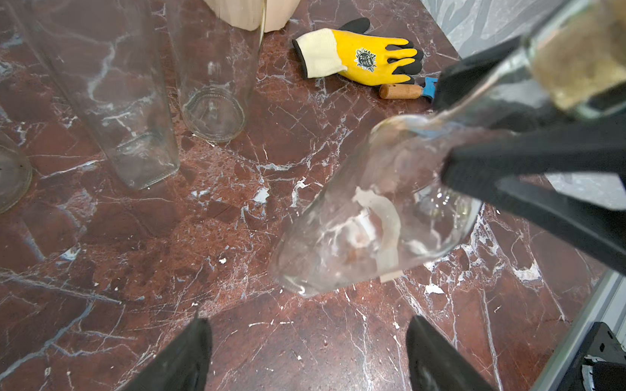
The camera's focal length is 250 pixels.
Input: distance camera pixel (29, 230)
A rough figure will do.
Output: roughly 21 cm
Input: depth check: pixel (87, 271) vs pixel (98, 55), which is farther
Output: pixel (87, 271)
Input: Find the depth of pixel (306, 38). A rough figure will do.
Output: roughly 38 cm
